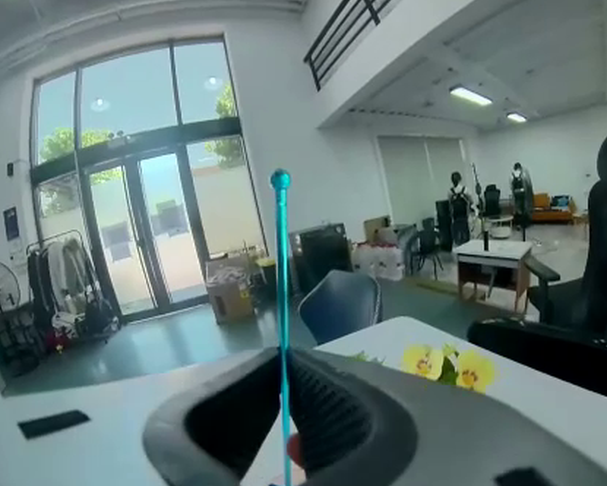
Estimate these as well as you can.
Estimate the camera's range to the spot at pixel column 448, row 321. Tell me briefly.
=> Maybe 1.7 meters.
the spot at pixel column 331, row 41 further from lens than the spot at pixel column 379, row 73
=> Yep.
Camera-to-spot at pixel column 458, row 114 range? Tell me briefly.
=> 3.9 meters from the camera.
In three-dimensional space, how far apart are the spot at pixel column 379, row 73 and the spot at pixel column 231, row 138? Tell me briefly.
=> They're about 2.2 meters apart.
Check whether the distance from the camera to the spot at pixel column 426, row 318 exceeds 3 meters.
=> Nope.
